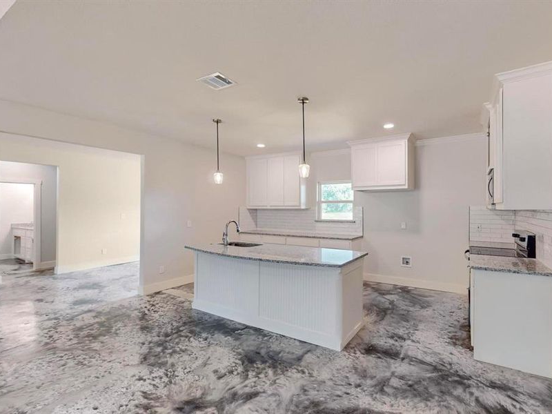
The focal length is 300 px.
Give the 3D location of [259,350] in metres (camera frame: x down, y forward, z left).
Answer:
(1.34, 2.82, 0.16)

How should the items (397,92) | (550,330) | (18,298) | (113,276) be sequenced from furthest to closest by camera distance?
(113,276), (18,298), (397,92), (550,330)

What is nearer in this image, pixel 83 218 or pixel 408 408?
pixel 408 408

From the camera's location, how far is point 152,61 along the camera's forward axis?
2.29 m

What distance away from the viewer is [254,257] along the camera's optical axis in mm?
3093

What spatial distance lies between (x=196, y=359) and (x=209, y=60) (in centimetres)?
250

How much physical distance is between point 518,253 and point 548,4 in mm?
2483

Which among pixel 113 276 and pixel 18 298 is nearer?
pixel 18 298

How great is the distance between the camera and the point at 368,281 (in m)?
5.45

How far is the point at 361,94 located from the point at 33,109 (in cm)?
361

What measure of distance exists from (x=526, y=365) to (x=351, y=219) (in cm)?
349

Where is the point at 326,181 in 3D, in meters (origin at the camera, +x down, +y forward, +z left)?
(-0.51, 5.98, -0.99)

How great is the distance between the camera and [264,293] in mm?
3345

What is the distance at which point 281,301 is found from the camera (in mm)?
3223

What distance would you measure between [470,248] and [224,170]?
4.31 metres

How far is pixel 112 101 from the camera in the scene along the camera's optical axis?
10.4 ft

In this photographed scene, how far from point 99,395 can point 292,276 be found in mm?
1882

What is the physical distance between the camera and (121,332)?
3.13 m

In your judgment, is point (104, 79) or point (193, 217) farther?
point (193, 217)

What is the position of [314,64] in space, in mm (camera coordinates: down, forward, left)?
(-1116, 2376, -296)

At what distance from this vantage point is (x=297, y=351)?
9.24 ft

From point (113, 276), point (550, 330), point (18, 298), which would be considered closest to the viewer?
point (550, 330)

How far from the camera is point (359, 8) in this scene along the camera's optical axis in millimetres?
1725
